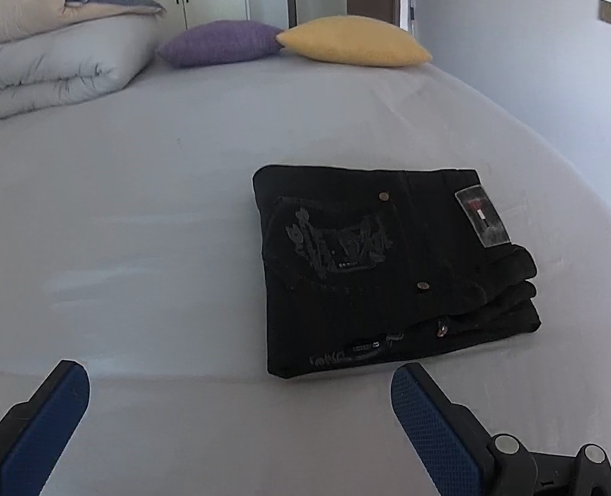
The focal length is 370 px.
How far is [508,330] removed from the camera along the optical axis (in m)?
0.28

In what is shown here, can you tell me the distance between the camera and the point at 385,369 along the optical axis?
270mm

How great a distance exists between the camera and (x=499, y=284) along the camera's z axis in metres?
0.30

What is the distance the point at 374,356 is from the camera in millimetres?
264

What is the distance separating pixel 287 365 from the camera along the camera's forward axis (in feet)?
0.83

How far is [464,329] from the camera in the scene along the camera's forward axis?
10.79 inches
